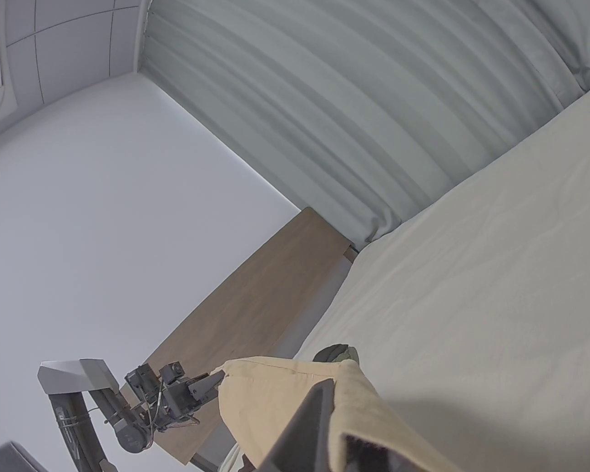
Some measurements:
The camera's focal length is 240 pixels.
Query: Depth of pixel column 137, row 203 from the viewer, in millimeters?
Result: 1260 mm
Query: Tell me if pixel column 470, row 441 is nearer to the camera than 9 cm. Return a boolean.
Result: false
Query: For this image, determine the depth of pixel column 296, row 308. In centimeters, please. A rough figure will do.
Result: 120 cm
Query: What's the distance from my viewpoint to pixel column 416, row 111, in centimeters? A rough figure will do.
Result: 90 cm
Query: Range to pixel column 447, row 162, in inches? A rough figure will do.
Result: 37 in
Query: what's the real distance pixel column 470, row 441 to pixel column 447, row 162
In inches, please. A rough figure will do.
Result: 44 in
